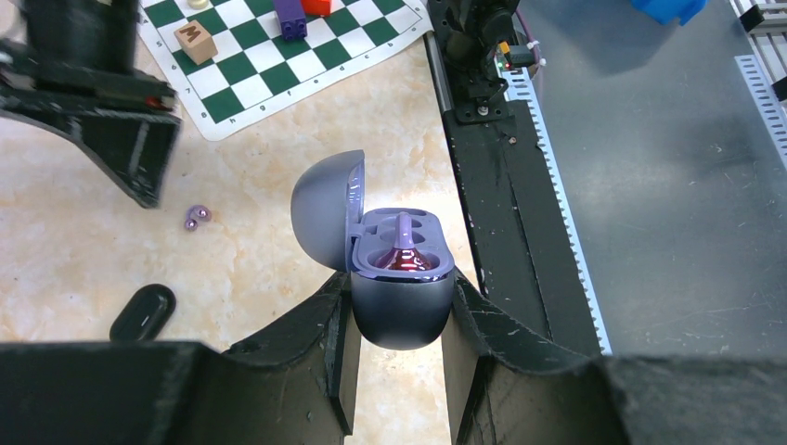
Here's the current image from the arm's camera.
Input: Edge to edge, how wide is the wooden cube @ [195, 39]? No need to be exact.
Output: Approx. 33 millimetres
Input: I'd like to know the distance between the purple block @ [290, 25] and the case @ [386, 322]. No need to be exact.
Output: Approx. 481 millimetres
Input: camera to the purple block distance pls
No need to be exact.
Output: Approx. 480 millimetres
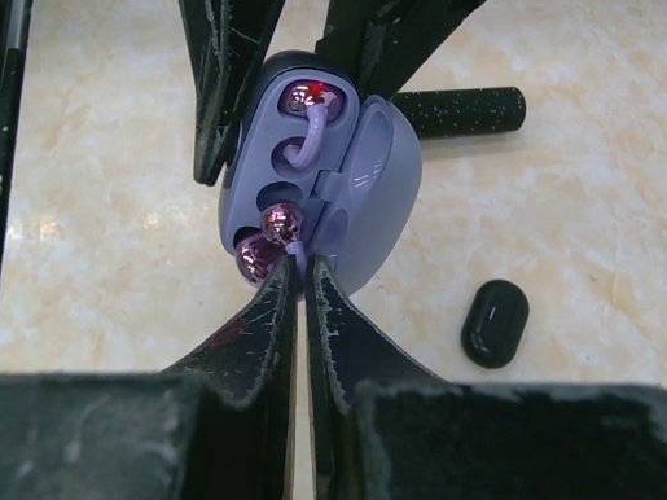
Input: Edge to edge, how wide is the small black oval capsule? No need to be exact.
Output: Approx. 39 millimetres
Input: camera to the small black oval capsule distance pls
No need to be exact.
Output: Approx. 391 millimetres
